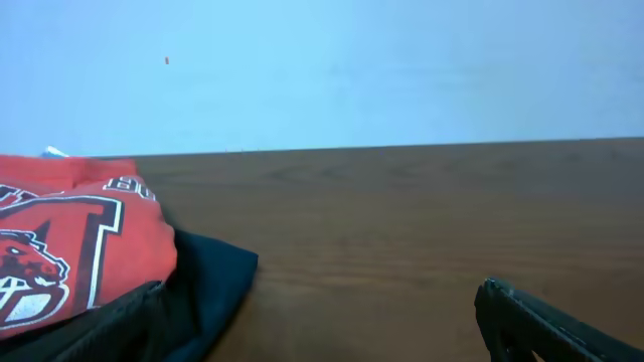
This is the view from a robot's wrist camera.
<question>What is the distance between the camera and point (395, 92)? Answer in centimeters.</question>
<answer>Approximately 59.2 centimeters.</answer>
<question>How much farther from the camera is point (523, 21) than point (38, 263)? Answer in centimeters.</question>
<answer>Point (523, 21) is farther by 37.9 centimeters.</answer>
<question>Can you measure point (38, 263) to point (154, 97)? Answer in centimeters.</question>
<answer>Close to 46.6 centimeters.</answer>
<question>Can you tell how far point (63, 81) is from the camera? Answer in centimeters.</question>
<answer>The camera is 54.4 centimeters from point (63, 81).</answer>
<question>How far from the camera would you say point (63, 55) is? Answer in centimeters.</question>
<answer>52.5 centimeters.</answer>
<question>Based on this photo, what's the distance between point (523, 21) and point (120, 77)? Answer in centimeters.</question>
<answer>Best guess: 68.9 centimeters.</answer>
